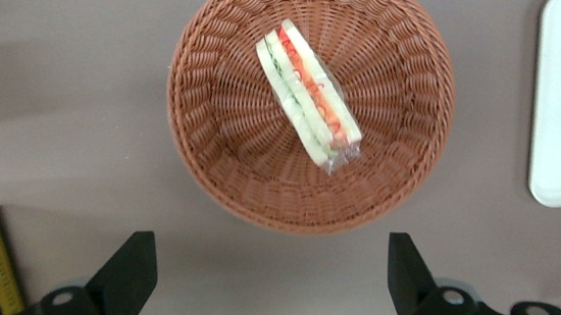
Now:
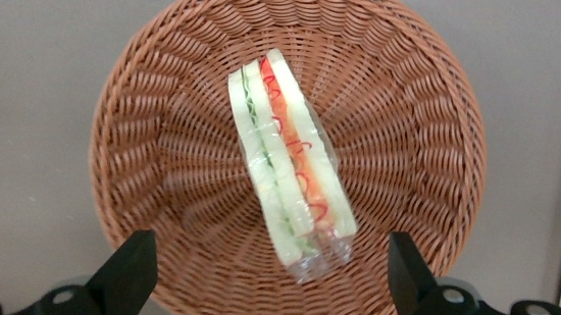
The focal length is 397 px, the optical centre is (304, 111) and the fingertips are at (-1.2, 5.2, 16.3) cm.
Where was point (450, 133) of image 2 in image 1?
[425, 61]
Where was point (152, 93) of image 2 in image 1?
[202, 66]
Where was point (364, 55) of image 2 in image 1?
[354, 12]
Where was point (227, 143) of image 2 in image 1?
[262, 94]
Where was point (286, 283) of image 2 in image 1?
[320, 191]
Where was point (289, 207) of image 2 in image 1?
[315, 128]
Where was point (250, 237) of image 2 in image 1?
[289, 161]
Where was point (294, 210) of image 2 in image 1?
[318, 129]
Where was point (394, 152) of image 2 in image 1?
[387, 82]
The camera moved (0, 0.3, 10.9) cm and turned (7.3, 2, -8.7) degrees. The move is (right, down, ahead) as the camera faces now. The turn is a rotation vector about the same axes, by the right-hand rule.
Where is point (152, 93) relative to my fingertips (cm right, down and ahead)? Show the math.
Match in image 1: (202, 66)
Lens distortion: small
With the camera's turn undone = (202, 66) rotated by (-7.3, -2, 8.7) degrees = (192, 100)
Parallax in x = 192 - 152 = 40 px
Pixels from centre = 192 - 304 = -112 px
Depth = (focal length · move right - pixels from centre · move ahead) / parallax = (397 · 0 - (-112) · 10.9) / 40 = (0 - (-1220.8)) / 40 = 1220.8 / 40 = 30.5 cm
Right of the camera = (x - centre x) · depth / focal length = (152 - 304) · 30.5 / 397 = -11.7 cm
Down from the camera = (y - centre y) · depth / focal length = (93 - 111) · 30.5 / 397 = -1.4 cm
From the fingertips = (right, down, depth) - fingertips = (-11.7, -1.4, 30.5) - (-1.2, 5.2, 16.3) = (-10.5, -6.6, 14.2) cm
Between the fingers? no
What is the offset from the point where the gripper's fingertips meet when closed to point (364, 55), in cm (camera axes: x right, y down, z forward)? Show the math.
Match in image 1: (354, 12)
Lens distortion: small
With the camera's turn undone = (354, 12) rotated by (-7.3, -2, 8.7) degrees = (349, 72)
Parallax in y = 72 - 55 = 17 px
Pixels from centre = 72 - 111 = -39 px
Depth = (focal length · move down - pixels from centre · move ahead) / parallax = (397 · 0.3 - (-39) · 10.9) / 17 = (119.1 - (-425.1)) / 17 = 544.2 / 17 = 32.0 cm
Right of the camera = (x - centre x) · depth / focal length = (364 - 304) · 32.0 / 397 = 4.8 cm
Down from the camera = (y - centre y) · depth / focal length = (55 - 111) · 32.0 / 397 = -4.5 cm
From the fingertips = (right, down, depth) - fingertips = (4.8, -4.5, 32.0) - (-1.2, 5.2, 16.3) = (6.0, -9.7, 15.7) cm
Between the fingers? no
